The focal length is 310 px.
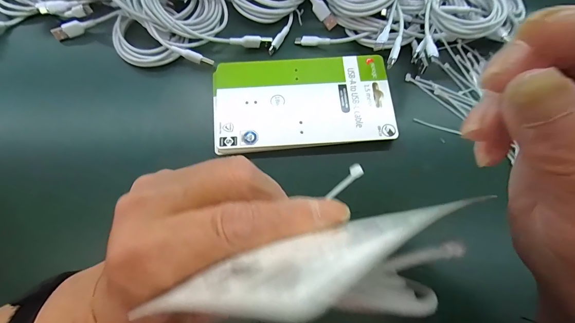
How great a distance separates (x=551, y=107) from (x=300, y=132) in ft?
0.729

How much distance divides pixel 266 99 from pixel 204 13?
0.406 feet

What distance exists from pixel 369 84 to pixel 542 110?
23.4cm

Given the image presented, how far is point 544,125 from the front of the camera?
0.104 meters

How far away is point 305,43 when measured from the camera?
35.0 cm

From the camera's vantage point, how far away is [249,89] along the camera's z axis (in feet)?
1.065

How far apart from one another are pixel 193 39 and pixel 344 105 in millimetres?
182

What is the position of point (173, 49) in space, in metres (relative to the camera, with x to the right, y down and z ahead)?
(-0.120, -0.117, 0.329)

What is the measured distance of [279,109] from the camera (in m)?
0.319

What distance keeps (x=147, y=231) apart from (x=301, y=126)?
20.7cm

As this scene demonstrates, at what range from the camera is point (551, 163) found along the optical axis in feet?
0.349

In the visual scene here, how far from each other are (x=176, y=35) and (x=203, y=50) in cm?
3.2

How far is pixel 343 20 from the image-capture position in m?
0.350

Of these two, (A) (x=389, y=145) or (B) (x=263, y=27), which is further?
(B) (x=263, y=27)

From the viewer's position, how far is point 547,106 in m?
0.100

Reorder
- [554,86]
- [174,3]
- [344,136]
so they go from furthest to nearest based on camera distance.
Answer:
[174,3] → [344,136] → [554,86]

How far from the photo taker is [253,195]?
0.454 ft

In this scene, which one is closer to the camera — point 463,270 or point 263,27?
point 463,270

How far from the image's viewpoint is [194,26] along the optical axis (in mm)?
340

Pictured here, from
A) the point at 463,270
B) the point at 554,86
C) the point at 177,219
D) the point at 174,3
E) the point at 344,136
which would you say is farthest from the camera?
the point at 174,3

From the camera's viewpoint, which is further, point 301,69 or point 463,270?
point 301,69

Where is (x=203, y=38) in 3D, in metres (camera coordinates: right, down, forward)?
(-0.092, -0.135, 0.343)

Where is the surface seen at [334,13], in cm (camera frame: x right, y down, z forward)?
(5.3, -16.8, 35.6)
